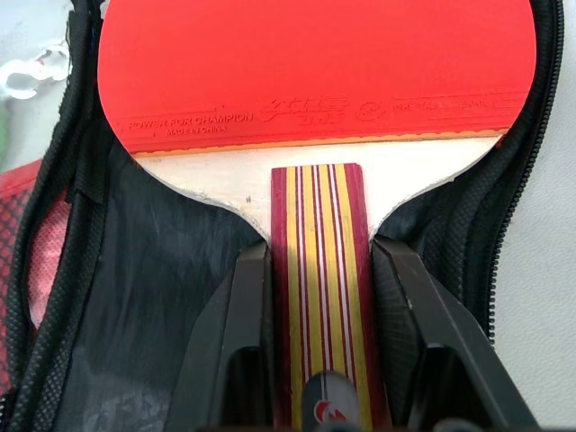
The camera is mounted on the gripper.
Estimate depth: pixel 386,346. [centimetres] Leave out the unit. 7.3
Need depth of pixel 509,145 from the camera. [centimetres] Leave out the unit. 11.3
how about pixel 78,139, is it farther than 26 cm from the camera no
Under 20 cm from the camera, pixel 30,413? yes
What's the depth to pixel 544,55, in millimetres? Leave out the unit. 123
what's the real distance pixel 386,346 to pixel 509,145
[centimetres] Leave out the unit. 8.2
